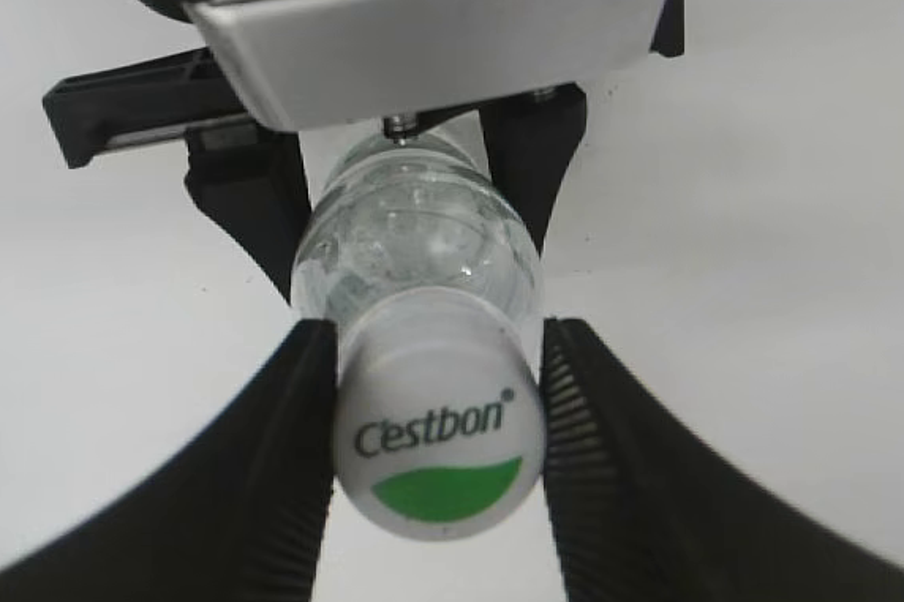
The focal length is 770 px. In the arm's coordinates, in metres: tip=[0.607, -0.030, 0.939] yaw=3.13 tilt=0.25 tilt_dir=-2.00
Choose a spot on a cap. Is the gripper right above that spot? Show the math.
Cap: at (433, 436)
Spot straight below the gripper: (442, 378)
Error right in the image ≈ -0.004 m
Error up in the image ≈ 0.001 m
Image right, in the arm's axes = (cos(yaw), sin(yaw)) = (cos(3.13), sin(3.13)) = (-1.000, 0.012)
Image up, in the arm's axes = (-sin(yaw), cos(yaw)) = (-0.012, -1.000)
Move = error right × image right + error up × image up = -0.004 × (-1.000, 0.012) + 0.001 × (-0.012, -1.000) = (0.004, -0.001) m
Target = tip + move = (0.607, -0.030) + (0.004, -0.001) = (0.611, -0.031) m
Distance to move = √(0.004² + (-0.001)²) = 0.004 m
Lined up (within 0.02 m)? 0.004 < 0.02, so yes
